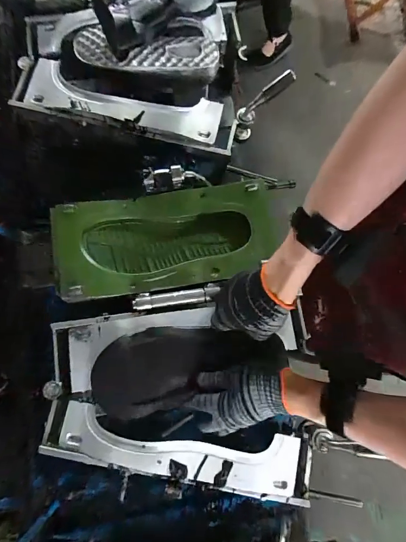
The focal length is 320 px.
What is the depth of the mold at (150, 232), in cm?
55.3
